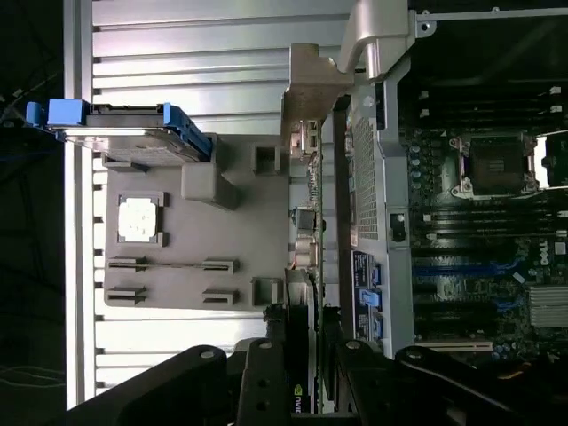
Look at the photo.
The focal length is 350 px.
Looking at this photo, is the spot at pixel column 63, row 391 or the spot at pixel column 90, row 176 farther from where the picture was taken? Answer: The spot at pixel column 63, row 391.
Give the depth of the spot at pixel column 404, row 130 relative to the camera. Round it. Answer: 15 inches.
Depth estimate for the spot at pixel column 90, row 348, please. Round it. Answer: 17 inches.
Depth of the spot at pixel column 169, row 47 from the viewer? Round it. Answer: 17 inches.
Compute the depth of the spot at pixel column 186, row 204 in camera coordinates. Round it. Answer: 16 inches.
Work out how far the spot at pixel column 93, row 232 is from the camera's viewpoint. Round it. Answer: 17 inches.
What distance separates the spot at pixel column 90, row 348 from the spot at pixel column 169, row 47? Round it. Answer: 15 inches.
